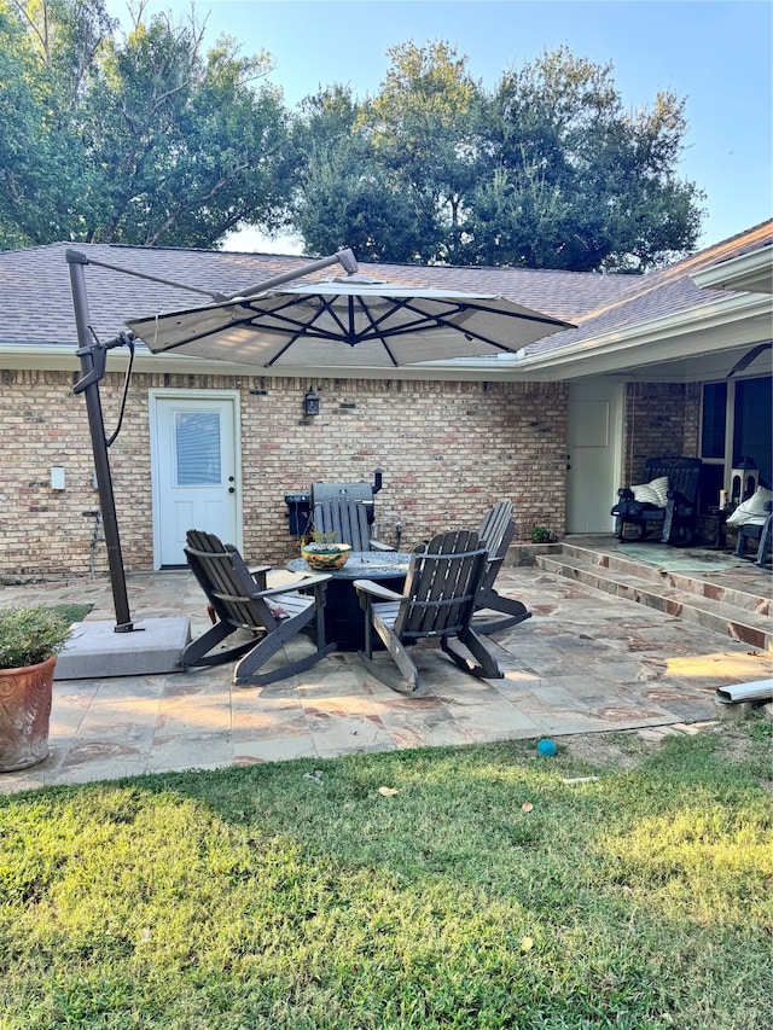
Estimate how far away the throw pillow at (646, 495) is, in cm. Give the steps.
Edge pixels: (630, 486), (662, 504)
Physical size ≈ 43.1 cm
Size in the image = √((662 − 630)² + (504 − 486)²) = 37 px
Focal length ≈ 700 px
Depth = focal length × physical size / size in the image = 700 × 43.1 / 37 = 815.4 cm
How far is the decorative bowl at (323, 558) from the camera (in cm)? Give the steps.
Edge pixels: (301, 552), (351, 553)
Physical size ≈ 35.4 cm
Size in the image = √((351 − 301)² + (553 − 552)²) = 50 px
Depth = focal length × physical size / size in the image = 700 × 35.4 / 50 = 495.6 cm
